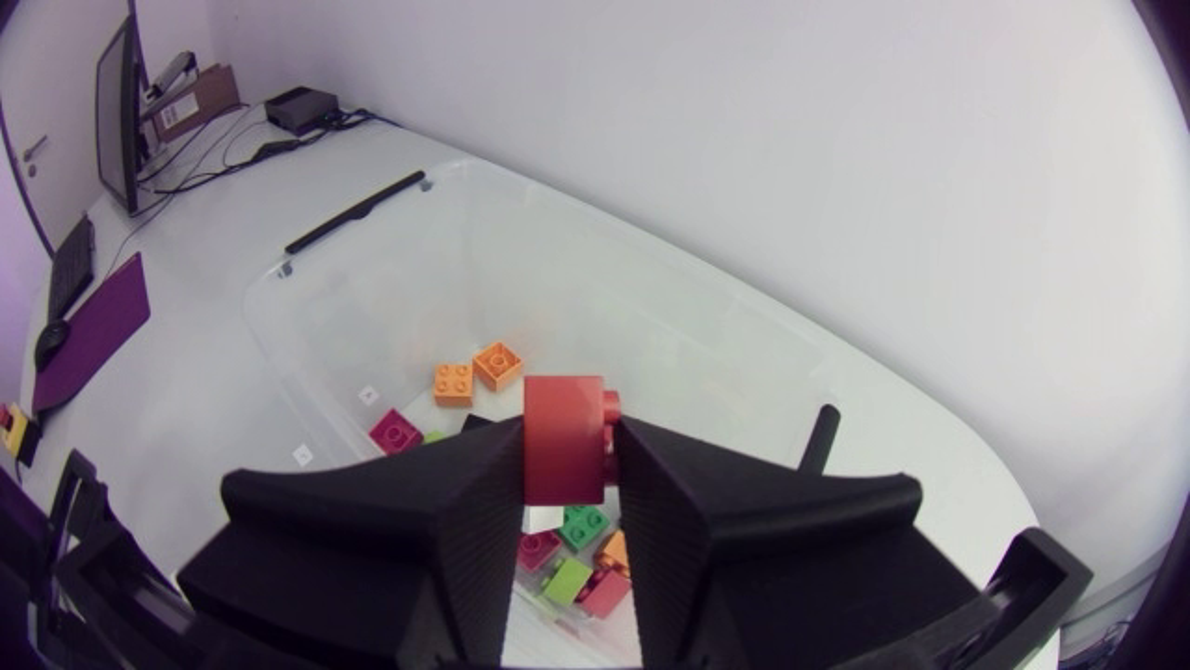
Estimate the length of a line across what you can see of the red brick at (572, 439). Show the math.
Actual size ≈ 3.3 cm
Endpoints: (572, 376), (572, 505)
Size in pixels = 505 − 376 = 129 px
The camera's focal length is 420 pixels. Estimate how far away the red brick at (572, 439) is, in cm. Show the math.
Depth = focal length × actual size ÷ size in pixels = 420 × 3.3 ÷ 129 = 10.7 cm
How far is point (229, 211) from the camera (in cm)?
52.1
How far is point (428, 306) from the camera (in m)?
0.313
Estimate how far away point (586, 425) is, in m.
0.101
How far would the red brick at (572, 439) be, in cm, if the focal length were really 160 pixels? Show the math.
Depth = focal length × actual size ÷ size in pixels = 160 × 3.3 ÷ 129 = 4.1 cm
